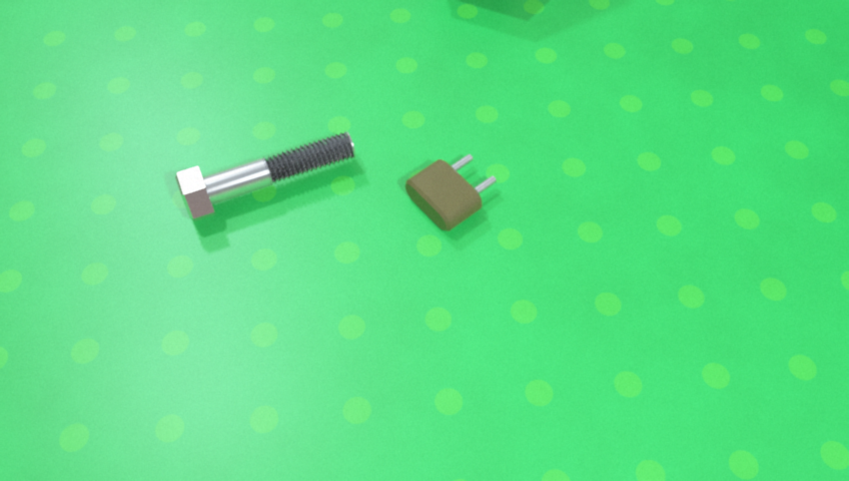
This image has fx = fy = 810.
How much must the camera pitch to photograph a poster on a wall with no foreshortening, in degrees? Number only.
58
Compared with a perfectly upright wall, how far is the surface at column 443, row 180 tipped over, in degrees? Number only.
90
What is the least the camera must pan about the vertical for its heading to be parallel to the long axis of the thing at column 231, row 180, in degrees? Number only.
66
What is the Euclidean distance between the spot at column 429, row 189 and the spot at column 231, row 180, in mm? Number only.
102
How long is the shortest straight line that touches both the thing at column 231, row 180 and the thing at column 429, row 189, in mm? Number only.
32
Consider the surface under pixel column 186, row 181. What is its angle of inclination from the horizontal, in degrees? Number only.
1
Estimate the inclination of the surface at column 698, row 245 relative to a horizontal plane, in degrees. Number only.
0
